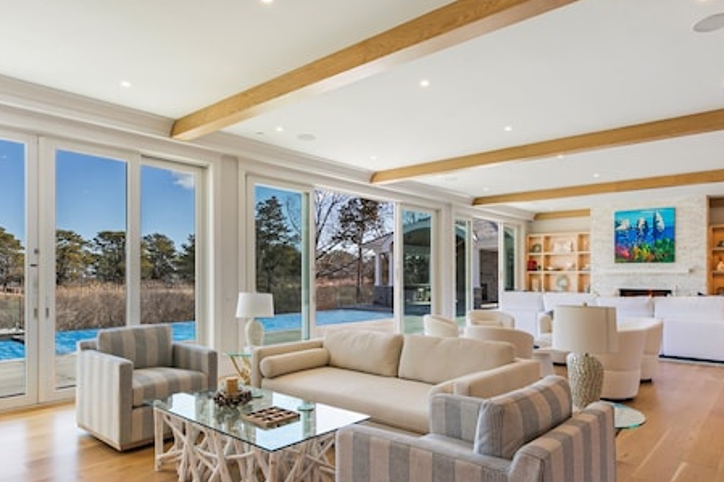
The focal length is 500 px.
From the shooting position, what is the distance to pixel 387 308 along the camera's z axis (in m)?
8.63

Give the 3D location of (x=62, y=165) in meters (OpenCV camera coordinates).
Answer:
(-2.86, -0.71, 4.99)

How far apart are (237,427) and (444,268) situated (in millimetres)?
7002

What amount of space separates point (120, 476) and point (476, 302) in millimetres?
8736

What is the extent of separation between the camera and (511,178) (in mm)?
8059

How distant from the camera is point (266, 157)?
20.4 feet

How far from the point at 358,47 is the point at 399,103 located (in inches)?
52.8

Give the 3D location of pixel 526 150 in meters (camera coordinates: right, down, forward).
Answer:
(1.99, -1.08, 6.09)

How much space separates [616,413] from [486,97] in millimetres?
2901

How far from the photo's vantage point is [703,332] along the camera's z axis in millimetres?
6632

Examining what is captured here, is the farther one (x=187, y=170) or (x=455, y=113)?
(x=187, y=170)

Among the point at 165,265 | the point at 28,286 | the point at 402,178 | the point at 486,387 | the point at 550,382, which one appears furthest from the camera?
the point at 402,178

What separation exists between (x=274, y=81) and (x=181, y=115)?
1.53 metres

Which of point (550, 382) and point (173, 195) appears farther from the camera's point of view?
point (173, 195)

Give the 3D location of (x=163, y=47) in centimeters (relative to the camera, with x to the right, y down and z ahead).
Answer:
(-135, -131, 361)

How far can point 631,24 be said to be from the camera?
126 inches

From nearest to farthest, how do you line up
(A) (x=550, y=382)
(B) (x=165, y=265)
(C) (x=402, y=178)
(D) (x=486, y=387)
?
1. (A) (x=550, y=382)
2. (D) (x=486, y=387)
3. (B) (x=165, y=265)
4. (C) (x=402, y=178)

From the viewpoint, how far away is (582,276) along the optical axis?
469 inches

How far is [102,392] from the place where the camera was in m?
3.59

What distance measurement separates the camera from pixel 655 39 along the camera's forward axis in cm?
336

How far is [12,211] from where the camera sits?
15.4ft

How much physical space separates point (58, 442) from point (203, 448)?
50.7 inches

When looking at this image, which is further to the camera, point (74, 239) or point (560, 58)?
point (74, 239)
